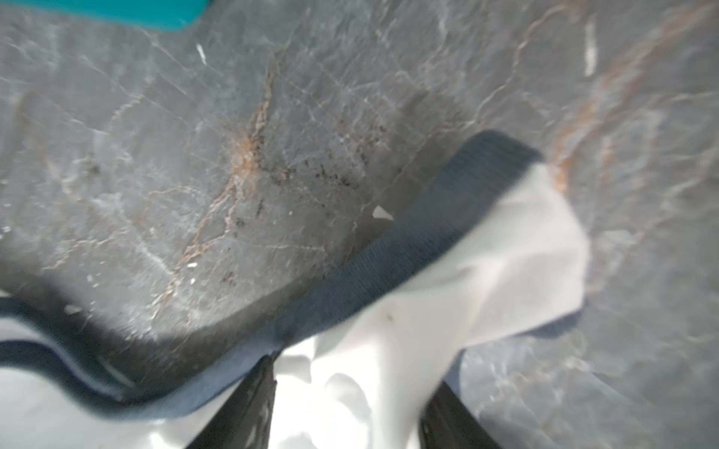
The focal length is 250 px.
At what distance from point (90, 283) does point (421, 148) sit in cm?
16.2

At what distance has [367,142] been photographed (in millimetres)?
91

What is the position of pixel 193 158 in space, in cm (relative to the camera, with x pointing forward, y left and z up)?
(10.1, 6.1, 2.5)

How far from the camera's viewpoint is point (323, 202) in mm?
98

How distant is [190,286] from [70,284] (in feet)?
0.214

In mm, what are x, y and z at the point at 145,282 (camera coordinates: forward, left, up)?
(117, 93, -25)

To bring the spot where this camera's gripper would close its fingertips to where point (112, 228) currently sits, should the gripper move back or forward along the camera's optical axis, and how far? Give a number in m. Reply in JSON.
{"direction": "forward", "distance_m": 0.019}

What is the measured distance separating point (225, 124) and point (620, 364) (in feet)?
0.576

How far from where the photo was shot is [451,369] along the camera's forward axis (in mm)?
106

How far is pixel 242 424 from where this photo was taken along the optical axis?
0.215 ft

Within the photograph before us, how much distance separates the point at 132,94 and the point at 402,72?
4.05 inches

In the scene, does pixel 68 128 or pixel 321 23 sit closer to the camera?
pixel 321 23

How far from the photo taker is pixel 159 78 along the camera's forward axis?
95 mm

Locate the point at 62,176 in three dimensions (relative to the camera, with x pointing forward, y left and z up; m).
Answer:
(0.110, 0.124, 0.020)

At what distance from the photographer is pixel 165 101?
97 millimetres

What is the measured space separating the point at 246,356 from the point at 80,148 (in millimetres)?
109

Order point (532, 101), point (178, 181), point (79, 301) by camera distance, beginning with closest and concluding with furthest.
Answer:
point (532, 101) → point (178, 181) → point (79, 301)

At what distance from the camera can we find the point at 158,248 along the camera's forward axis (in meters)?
0.112

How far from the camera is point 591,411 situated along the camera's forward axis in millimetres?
104

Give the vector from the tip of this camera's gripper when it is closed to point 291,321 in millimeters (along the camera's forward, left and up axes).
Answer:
(12, 22, 12)

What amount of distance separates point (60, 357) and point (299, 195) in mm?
133

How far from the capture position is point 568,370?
0.101 m

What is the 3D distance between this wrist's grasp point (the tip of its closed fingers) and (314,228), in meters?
0.051

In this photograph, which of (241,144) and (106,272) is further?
(106,272)

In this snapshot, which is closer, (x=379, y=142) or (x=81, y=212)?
(x=379, y=142)

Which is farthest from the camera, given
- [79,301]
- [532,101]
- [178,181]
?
[79,301]

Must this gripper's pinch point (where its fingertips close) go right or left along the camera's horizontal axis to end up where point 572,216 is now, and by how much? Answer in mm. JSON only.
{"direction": "right", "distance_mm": 79}
